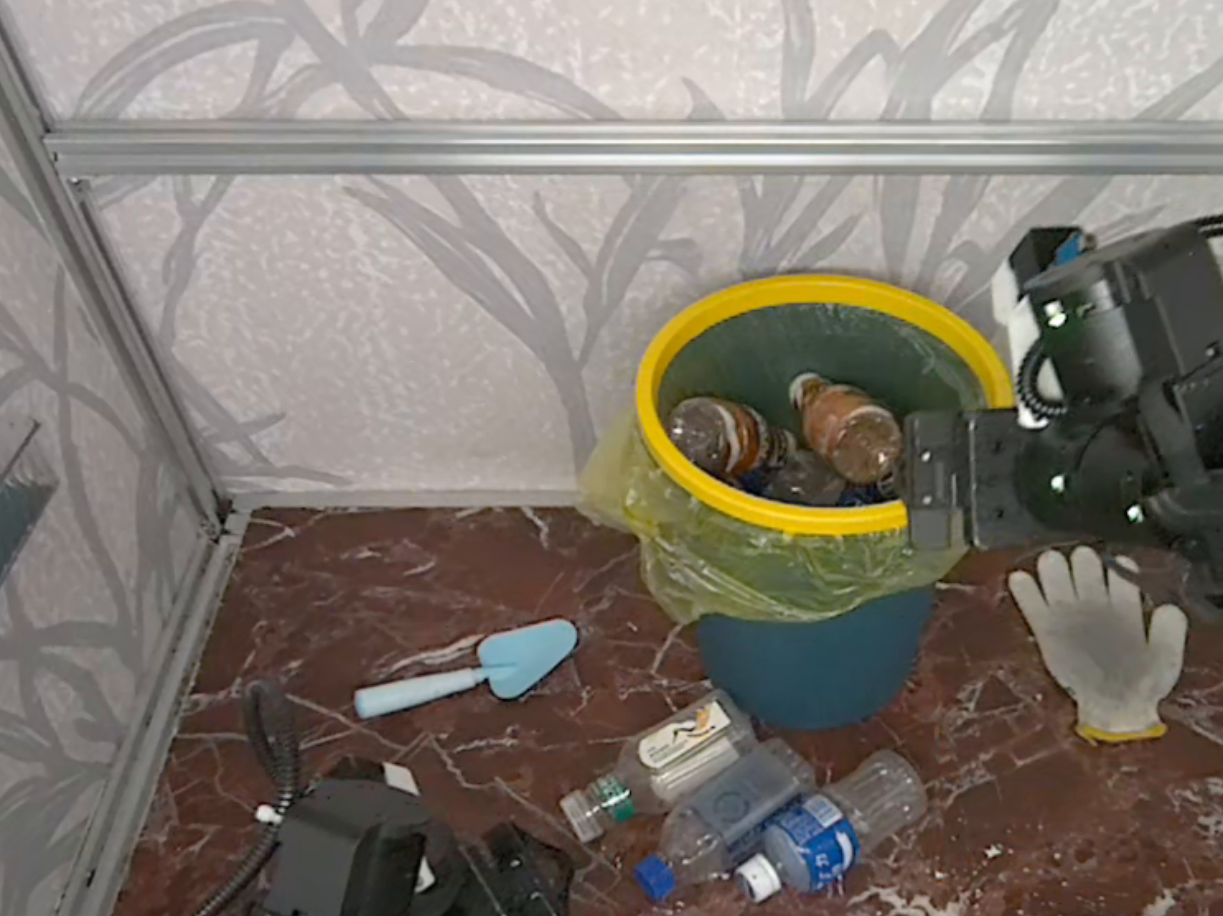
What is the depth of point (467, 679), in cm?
109.0
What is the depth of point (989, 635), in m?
1.14
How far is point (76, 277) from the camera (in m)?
1.03
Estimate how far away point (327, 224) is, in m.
1.04
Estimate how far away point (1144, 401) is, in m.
0.47
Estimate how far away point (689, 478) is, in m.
0.83
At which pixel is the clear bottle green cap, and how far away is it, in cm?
(716, 725), 98.9 cm
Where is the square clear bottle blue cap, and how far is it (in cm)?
(701, 834), 94.1 cm
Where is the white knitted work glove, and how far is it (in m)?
(1115, 658), 1.105 m
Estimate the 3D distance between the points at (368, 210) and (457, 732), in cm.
45.5
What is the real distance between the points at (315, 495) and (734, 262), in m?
0.52
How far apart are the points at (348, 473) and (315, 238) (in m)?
0.28
